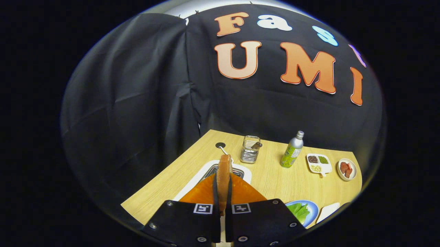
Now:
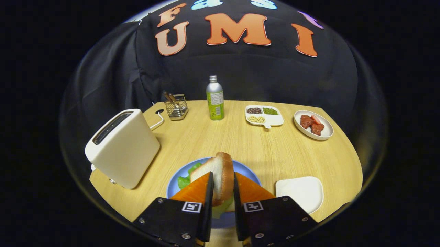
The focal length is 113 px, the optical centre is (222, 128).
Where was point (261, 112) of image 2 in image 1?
[317, 160]
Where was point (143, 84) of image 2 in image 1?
[192, 103]
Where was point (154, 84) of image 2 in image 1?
[204, 105]
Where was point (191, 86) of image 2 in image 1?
[248, 119]
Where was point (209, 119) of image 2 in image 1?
[279, 166]
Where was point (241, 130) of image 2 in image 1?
[306, 177]
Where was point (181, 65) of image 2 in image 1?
[244, 94]
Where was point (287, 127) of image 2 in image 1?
[332, 172]
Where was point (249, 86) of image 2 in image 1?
[306, 130]
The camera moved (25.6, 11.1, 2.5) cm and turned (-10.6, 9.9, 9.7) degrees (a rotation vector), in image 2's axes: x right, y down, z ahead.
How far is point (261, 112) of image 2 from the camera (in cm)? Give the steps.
Same point in image 1: (317, 160)
Lens distortion: too large to triangulate
Depth ≈ 48.2 cm
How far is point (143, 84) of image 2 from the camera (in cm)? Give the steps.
Same point in image 1: (192, 103)
Lens distortion: too large to triangulate
Depth ≈ 72.9 cm
